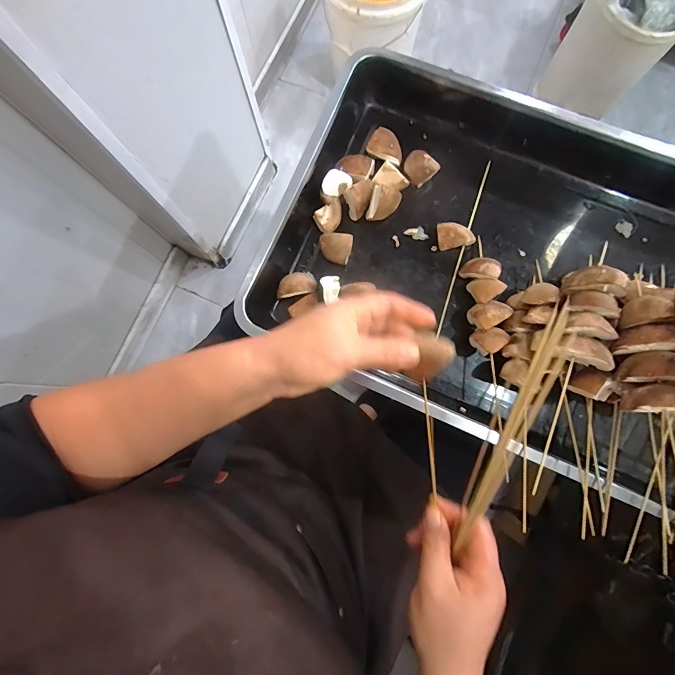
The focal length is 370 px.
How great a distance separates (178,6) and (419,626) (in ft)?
2.993

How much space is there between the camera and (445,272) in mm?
474

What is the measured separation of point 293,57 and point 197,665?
164.6 cm

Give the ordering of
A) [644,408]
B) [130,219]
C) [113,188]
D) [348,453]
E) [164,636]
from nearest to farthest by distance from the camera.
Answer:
[164,636], [644,408], [348,453], [113,188], [130,219]

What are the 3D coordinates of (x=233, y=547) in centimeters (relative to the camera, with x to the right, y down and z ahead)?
(-7.9, 16.0, 27.9)

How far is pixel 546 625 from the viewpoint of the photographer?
0.643 m

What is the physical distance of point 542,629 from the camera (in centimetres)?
64.6

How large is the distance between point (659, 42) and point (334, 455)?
1244 mm

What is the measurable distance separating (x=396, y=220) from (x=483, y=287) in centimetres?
14.8

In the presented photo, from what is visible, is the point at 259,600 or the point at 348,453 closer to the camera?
the point at 259,600

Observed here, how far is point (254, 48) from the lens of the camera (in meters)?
1.123

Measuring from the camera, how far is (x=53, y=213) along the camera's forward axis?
71.4cm

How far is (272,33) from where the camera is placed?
1.179 metres

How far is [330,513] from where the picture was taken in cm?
45.1

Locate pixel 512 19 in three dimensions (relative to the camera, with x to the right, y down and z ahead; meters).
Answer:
(0.624, -1.133, 1.303)

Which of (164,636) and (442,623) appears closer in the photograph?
(164,636)

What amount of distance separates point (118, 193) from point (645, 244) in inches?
38.97

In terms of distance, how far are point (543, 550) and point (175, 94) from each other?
3.679 ft

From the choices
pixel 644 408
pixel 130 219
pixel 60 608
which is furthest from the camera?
pixel 130 219

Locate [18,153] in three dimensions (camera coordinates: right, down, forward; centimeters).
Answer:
(-51.7, -29.8, 59.3)

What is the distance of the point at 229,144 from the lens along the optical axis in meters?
0.926

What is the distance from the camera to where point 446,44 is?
1.304 m

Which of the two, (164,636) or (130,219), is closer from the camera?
(164,636)
